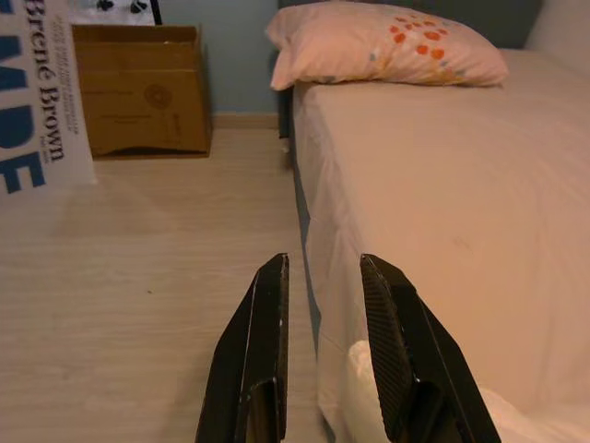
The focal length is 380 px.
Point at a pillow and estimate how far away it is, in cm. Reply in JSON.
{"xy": [387, 41], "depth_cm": 92.8}
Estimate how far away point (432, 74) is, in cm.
95.4
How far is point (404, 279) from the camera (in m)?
0.092
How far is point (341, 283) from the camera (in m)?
0.548
